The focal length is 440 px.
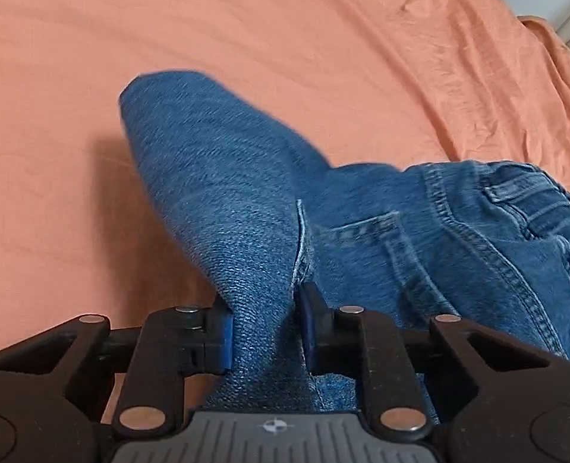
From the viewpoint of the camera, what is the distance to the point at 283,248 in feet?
0.49

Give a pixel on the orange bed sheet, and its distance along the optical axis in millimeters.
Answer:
(5,54), 240 millimeters

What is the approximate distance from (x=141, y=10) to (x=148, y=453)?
14.06 inches

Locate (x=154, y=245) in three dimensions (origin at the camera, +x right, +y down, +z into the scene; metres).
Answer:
(-0.067, 0.008, 0.225)

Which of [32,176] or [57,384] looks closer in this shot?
[57,384]

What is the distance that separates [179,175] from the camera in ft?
0.53

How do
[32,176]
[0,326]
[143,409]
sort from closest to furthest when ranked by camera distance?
1. [143,409]
2. [0,326]
3. [32,176]

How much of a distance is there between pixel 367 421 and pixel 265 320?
69mm

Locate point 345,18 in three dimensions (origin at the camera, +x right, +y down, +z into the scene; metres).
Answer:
(0.070, -0.242, 0.468)

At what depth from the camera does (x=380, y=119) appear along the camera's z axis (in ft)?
1.26

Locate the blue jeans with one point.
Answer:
(391, 239)

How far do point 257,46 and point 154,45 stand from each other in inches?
3.80

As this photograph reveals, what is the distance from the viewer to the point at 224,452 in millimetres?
57

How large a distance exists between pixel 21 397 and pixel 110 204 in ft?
0.58

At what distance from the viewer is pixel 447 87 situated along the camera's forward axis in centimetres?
50.6

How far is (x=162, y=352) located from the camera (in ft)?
0.28

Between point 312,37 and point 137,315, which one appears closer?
point 137,315

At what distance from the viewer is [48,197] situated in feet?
0.69

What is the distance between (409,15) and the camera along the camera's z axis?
59.5 centimetres
